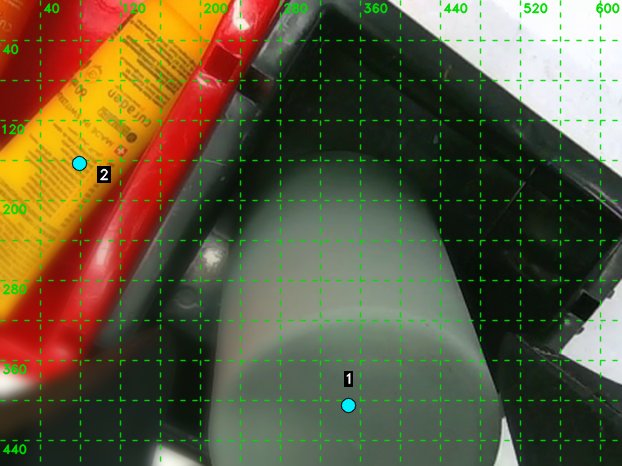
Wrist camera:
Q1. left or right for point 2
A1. left

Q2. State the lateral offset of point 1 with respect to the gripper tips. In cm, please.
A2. right by 0.4

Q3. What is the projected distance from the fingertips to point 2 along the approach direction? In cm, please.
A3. 6.1

